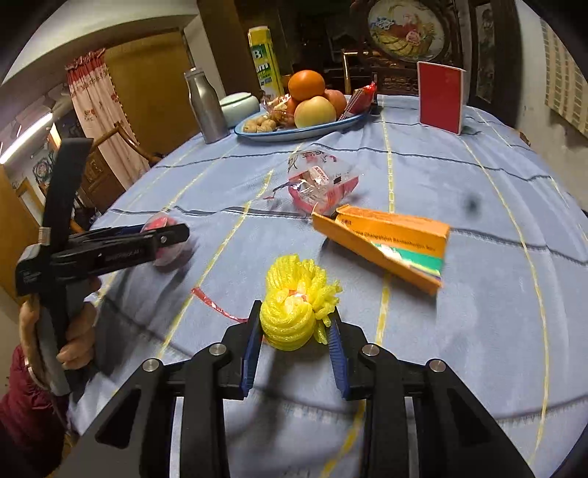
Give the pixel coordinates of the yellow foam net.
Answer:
(294,312)

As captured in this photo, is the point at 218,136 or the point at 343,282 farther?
the point at 218,136

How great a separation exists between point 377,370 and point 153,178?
546 mm

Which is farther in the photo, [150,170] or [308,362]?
[150,170]

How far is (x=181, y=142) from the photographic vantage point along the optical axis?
1903 mm

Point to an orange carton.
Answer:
(386,238)

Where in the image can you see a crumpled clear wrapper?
(320, 184)

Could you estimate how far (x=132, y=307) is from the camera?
189 mm

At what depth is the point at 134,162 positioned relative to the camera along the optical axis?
4.668ft

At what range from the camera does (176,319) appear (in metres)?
0.171

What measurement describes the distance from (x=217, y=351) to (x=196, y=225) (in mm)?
214

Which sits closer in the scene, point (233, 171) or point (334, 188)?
point (334, 188)

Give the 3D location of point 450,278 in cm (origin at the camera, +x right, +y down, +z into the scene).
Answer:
(12.1, 2.2, 14.6)

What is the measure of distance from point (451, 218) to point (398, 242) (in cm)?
8.1

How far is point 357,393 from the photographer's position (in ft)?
0.211

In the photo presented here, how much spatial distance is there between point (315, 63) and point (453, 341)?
4.282m

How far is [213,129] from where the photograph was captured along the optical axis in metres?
0.479

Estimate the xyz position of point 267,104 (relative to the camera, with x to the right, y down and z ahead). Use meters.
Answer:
(-0.062, -0.320, 0.420)

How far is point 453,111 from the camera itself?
29.4 cm

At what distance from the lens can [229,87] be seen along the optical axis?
6.181ft

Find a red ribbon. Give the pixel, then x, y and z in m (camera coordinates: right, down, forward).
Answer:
(213,305), at (-0.068, 0.045, 0.175)
